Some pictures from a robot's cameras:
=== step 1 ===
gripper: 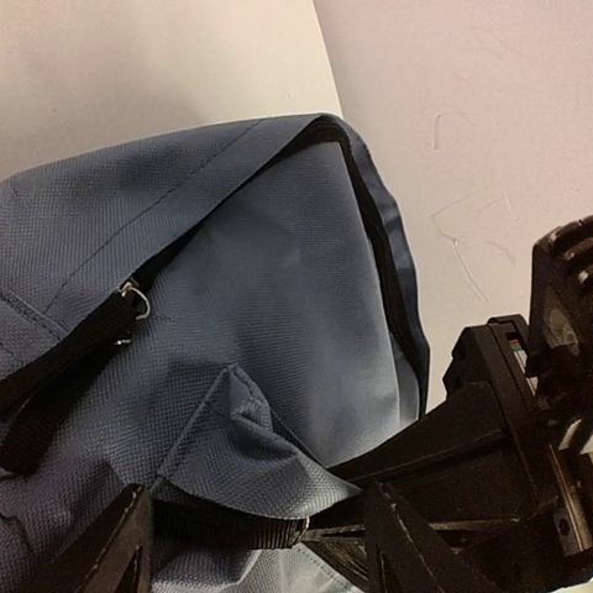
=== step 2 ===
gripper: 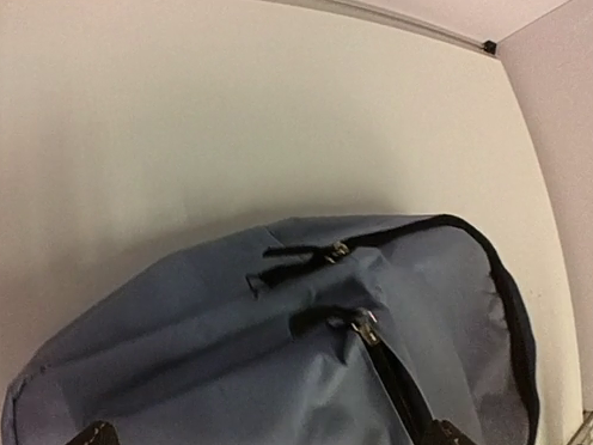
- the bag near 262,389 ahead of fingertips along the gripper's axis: 0.07 m
